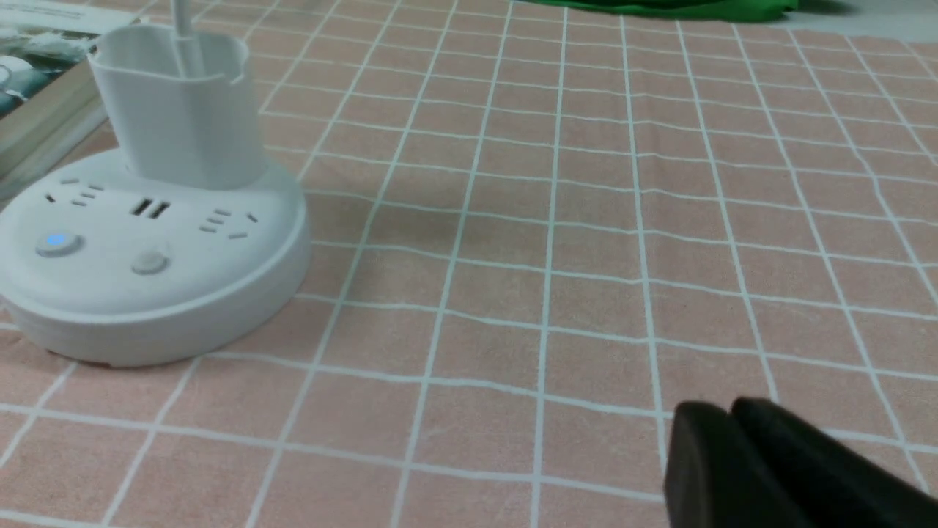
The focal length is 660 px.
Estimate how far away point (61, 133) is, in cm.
38.9
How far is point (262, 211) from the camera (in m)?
0.31
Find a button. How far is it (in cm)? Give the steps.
Position in the image: (60, 243)
Endpoints: (37, 244), (80, 244)
Size in pixels = 80 - 37 = 43 px
Physical size ≈ 1.7 cm
Distance from the camera = focal length × physical size / size in pixels = 660 × 1.7 / 43 = 26.1 cm
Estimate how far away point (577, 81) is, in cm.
49.6
